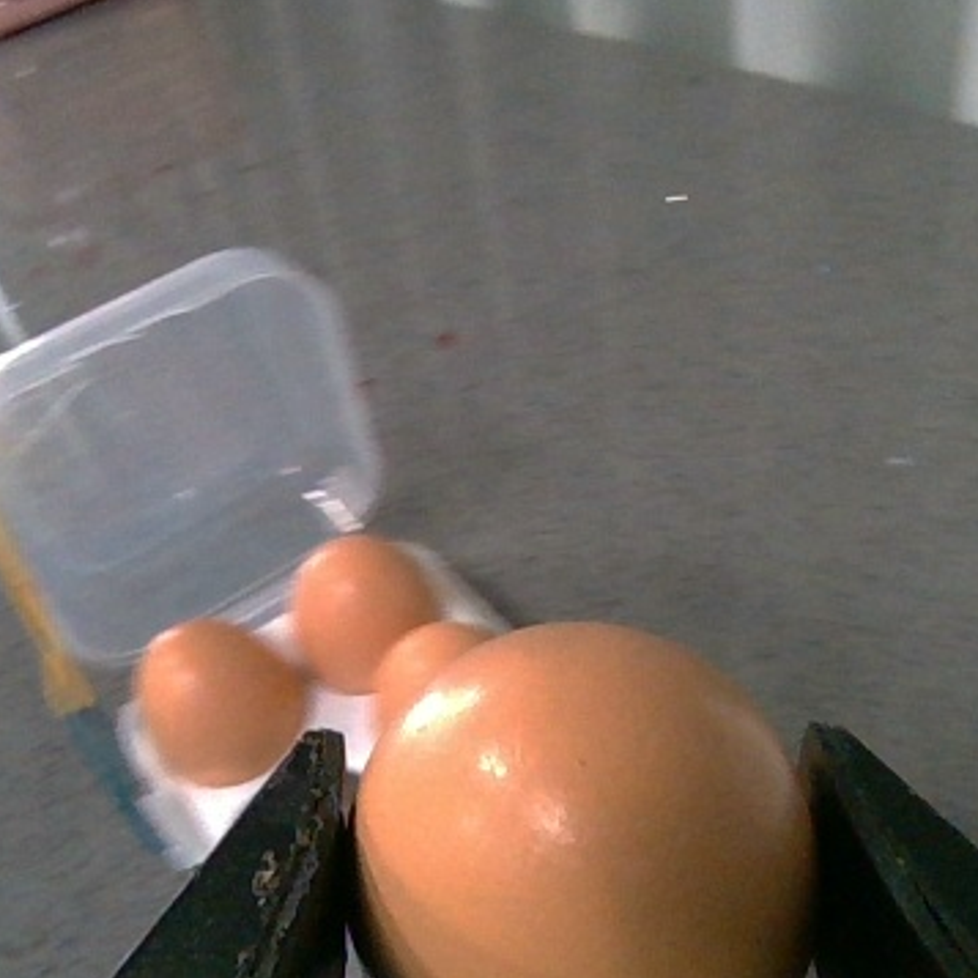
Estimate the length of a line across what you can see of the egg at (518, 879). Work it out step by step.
Real span ≈ 3.6 cm
Endpoints: (357, 879), (812, 879)
Apparent span = 812 - 357 = 455 px
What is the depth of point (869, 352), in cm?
41.4
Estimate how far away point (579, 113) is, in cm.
63.1
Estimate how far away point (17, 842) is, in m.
0.321
